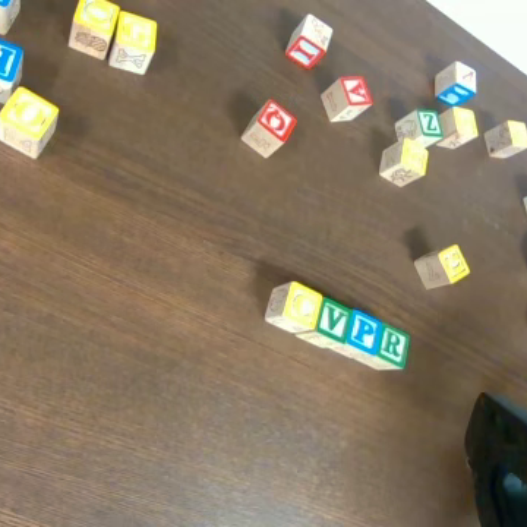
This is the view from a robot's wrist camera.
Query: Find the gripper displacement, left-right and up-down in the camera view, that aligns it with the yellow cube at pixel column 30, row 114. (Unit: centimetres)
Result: 11.8 cm to the left, 2.2 cm up
